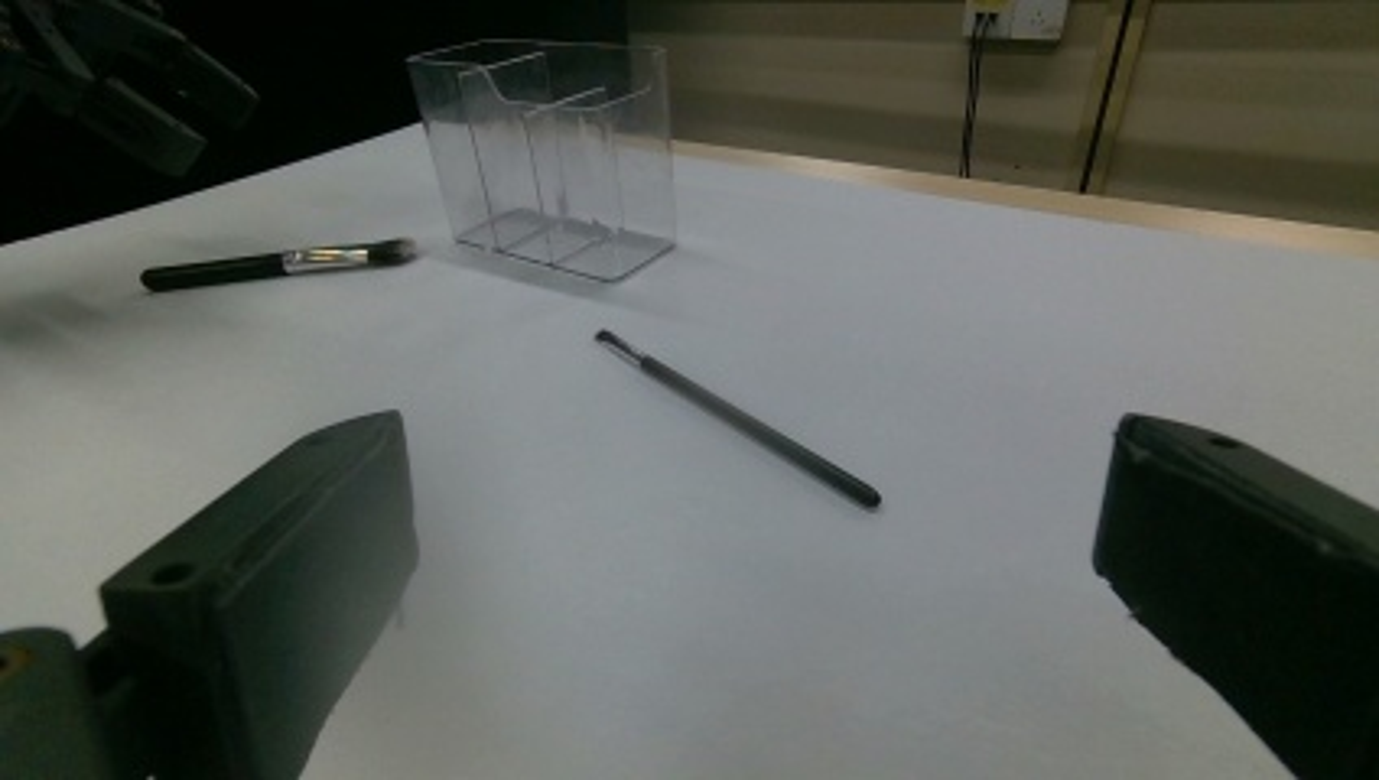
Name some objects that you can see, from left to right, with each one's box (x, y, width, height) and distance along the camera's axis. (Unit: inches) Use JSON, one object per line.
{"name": "black makeup brush", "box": [140, 237, 276, 55], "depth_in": 15.1}
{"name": "clear plastic organizer", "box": [407, 39, 269, 241], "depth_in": 13.0}
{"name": "black makeup brush", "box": [595, 332, 286, 178], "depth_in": 10.9}

